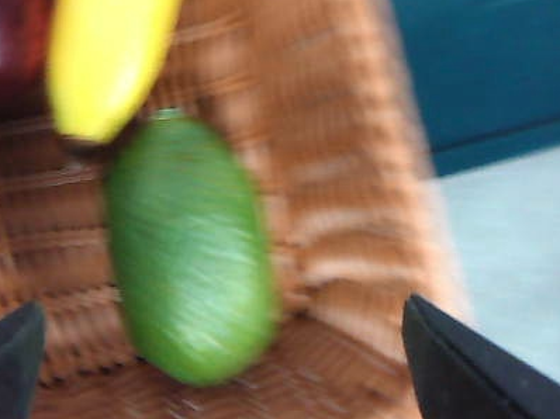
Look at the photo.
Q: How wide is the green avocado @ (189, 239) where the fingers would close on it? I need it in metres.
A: 0.046
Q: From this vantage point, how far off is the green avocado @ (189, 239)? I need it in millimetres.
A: 178
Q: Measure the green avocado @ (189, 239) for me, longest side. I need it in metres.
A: 0.083
